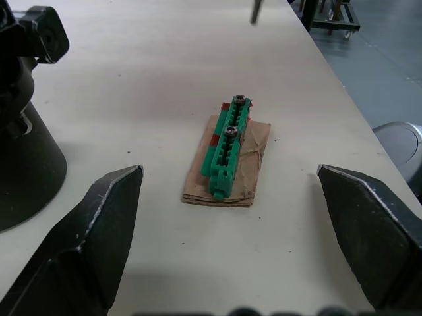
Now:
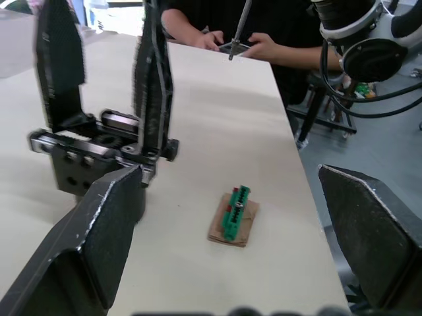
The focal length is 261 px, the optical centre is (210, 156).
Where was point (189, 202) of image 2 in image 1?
[145, 143]
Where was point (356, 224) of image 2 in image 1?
on the gripper
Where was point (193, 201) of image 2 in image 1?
[152, 140]
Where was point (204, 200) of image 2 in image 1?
[170, 135]
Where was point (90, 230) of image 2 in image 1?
on the gripper
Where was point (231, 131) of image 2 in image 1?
[205, 26]
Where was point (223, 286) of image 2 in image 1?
[220, 296]
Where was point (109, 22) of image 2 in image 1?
out of view
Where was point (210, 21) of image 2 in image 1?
out of view
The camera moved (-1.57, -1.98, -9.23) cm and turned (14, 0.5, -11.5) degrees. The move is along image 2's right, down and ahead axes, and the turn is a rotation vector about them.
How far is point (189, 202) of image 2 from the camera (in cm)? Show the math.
Same point in image 1: (145, 143)
Lens distortion: small
Corrected for the turn = (145, 143) rotated by (-14, -0.5, 11.5) degrees = (139, 194)
Shift in x = 139 - 189 = -50 px
Pixels from centre = 139 - 210 = -71 px
Depth = (focal length * move right - pixels from centre * move ahead) / shift = (261 * (-1.57) - (-71) * (-9.23)) / (-50) = (-409.77 - 655.33) / (-50) = -1065.1 / (-50) = 21.3 cm
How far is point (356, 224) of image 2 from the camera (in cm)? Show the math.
Same point in image 1: it moves with the camera, so can't triangulate
Estimated depth ~ 7.4 cm
